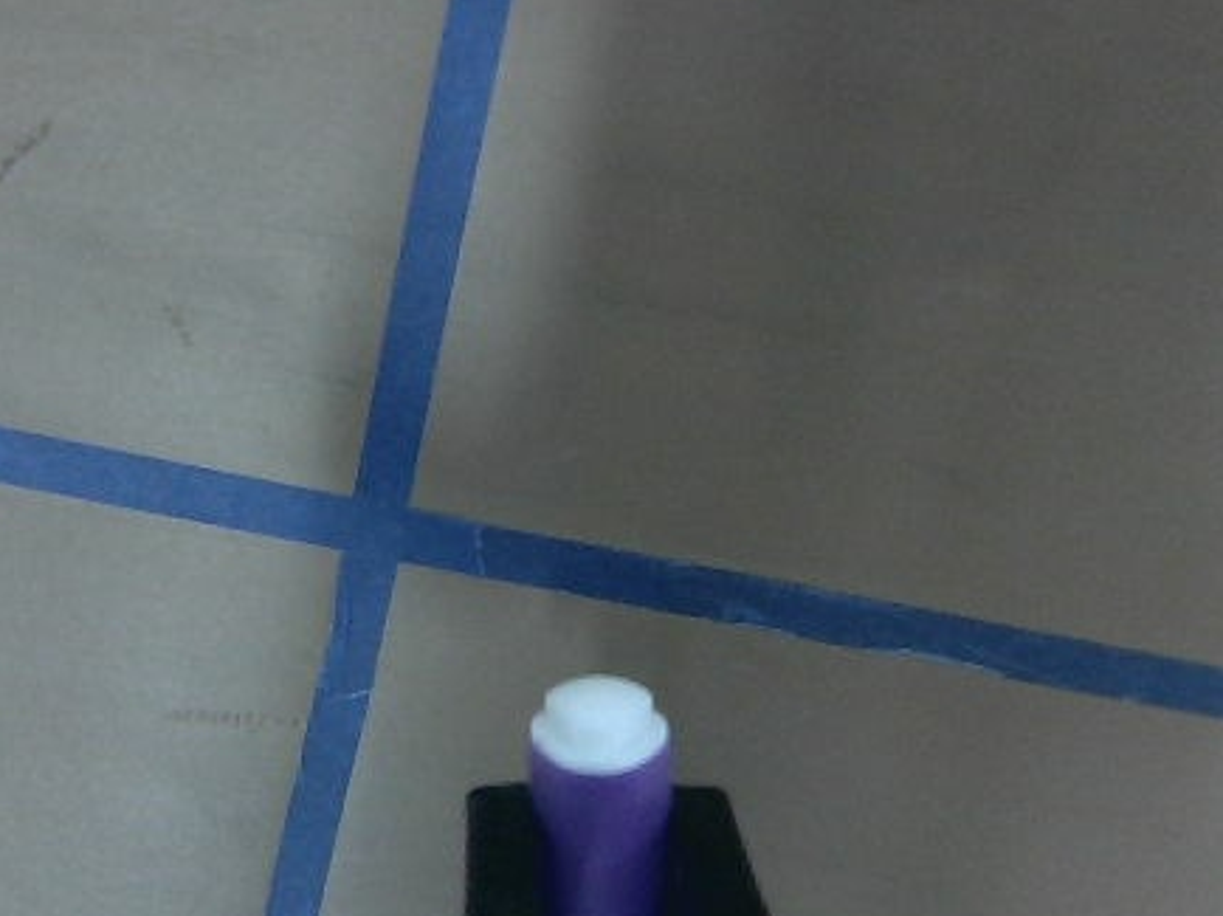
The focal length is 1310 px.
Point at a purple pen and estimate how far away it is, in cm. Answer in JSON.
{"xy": [596, 731], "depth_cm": 14.3}
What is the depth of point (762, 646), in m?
0.242
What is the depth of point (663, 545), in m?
0.237
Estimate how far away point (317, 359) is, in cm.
22.7
